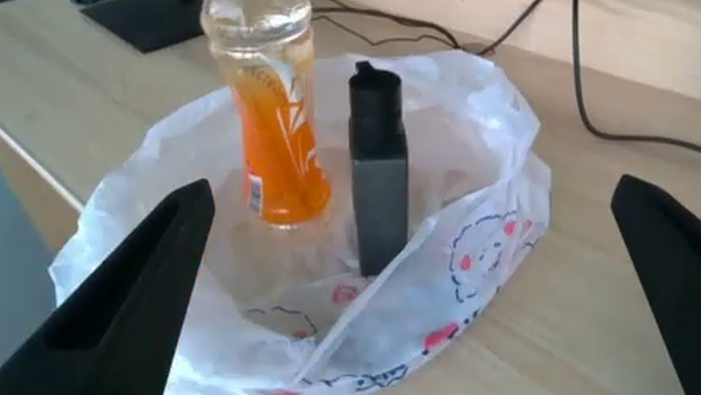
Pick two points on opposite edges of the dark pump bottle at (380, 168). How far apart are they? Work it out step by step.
Physical size ≈ 3.2 cm
Edge pixels: (352, 170), (407, 167)
Size in pixels = √((407 − 352)² + (170 − 167)²) = 55 px
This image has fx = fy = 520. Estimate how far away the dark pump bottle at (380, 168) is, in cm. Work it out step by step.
Depth = focal length × physical size ÷ size in pixels = 520 × 3.2 ÷ 55 = 30.3 cm
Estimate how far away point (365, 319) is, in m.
0.290
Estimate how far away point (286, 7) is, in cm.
28.0
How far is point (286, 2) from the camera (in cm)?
28.0
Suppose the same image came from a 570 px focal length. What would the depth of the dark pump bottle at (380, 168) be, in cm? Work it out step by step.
Depth = focal length × physical size ÷ size in pixels = 570 × 3.2 ÷ 55 = 33.2 cm
